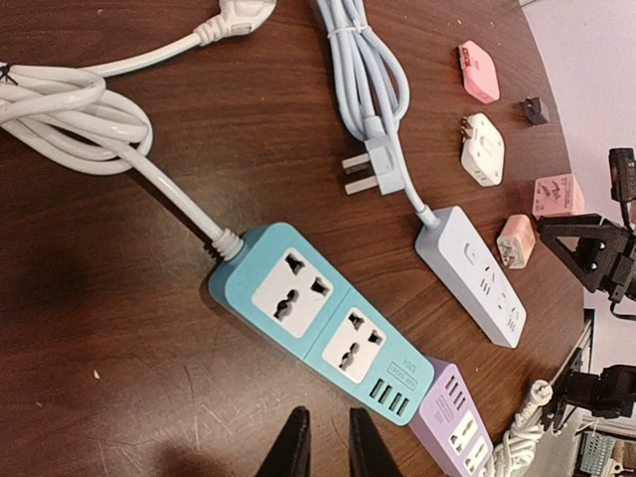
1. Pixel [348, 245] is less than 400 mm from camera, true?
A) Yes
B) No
A) Yes
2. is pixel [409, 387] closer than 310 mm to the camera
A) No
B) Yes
B) Yes
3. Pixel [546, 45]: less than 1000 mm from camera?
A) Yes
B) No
A) Yes
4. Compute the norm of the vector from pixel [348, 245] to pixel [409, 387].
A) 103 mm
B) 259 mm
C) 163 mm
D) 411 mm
A) 103 mm
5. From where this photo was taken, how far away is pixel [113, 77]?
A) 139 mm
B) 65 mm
A) 139 mm
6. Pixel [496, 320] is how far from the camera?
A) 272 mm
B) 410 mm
A) 272 mm
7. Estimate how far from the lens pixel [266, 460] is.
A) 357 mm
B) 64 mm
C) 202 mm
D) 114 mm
B) 64 mm
